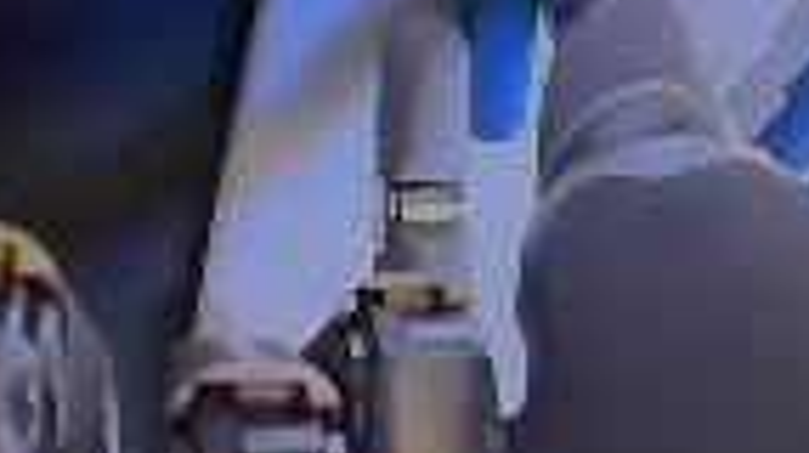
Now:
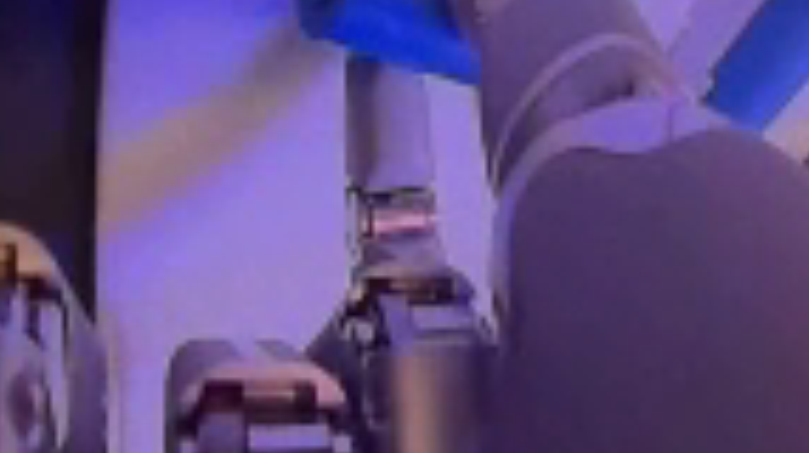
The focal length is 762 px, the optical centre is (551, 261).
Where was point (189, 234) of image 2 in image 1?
[297, 246]
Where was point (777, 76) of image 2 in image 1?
out of view
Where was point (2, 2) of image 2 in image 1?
[151, 25]
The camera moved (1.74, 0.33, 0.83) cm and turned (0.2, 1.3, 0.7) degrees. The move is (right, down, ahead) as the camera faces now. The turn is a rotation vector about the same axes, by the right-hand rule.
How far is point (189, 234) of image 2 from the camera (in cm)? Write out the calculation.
Match in image 1: (297, 246)
Lens distortion: too large to triangulate
Estimated depth ≈ 14.8 cm
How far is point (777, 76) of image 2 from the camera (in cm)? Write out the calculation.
Match in image 1: out of view, so can't triangulate
Estimated depth ≈ 19.0 cm
